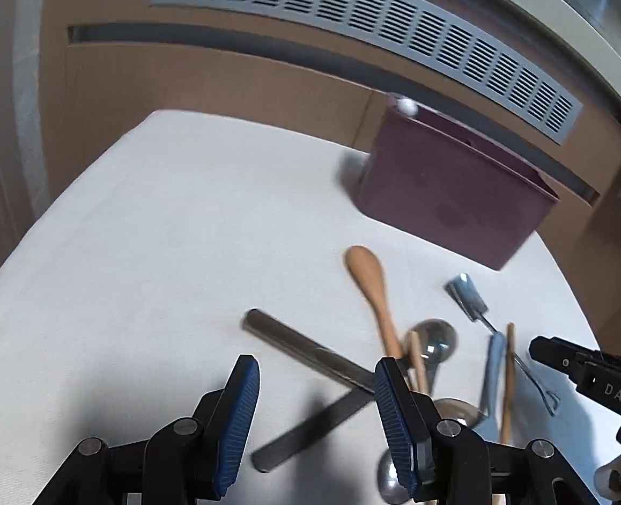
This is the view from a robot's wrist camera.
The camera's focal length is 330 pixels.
The camera is separated from the surface at (532,475) by 4.9 centimetres.
In terms of distance to the camera, between the surface at (328,415) and the surface at (208,480) the larger belongs to the surface at (328,415).
From the surface at (239,479) to the surface at (532,475) it is 12.2 centimetres.
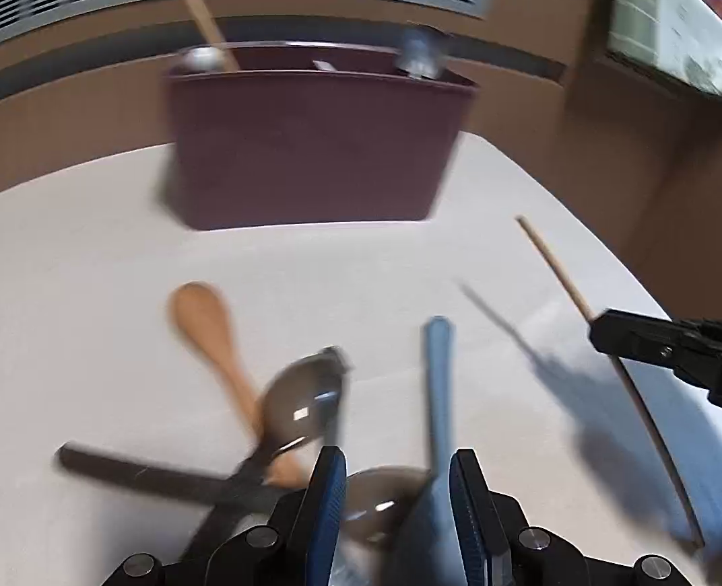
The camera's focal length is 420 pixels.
The camera is separated from the surface at (132,175) by 29.8 centimetres.
In terms of distance to the camera, between the surface at (329,466) and the surface at (619,237) the larger belongs to the surface at (619,237).
From the surface at (614,229) to the surface at (132,175) it is 82.9 centimetres.
